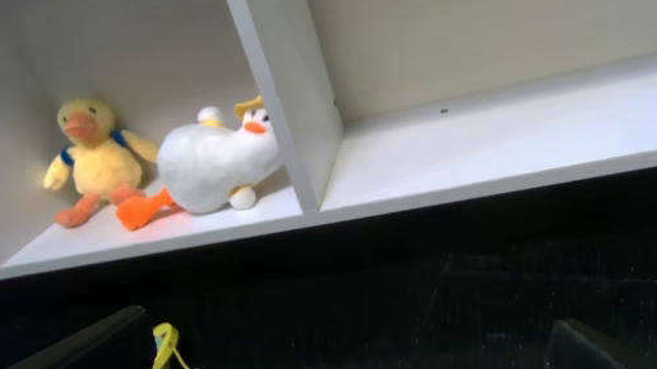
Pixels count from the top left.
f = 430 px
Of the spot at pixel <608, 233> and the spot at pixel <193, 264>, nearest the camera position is the spot at pixel <608, 233>.
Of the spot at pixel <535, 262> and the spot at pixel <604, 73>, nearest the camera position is the spot at pixel <535, 262>.
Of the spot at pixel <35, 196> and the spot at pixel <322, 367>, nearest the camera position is the spot at pixel <322, 367>.
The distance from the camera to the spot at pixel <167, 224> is 14.7 inches.
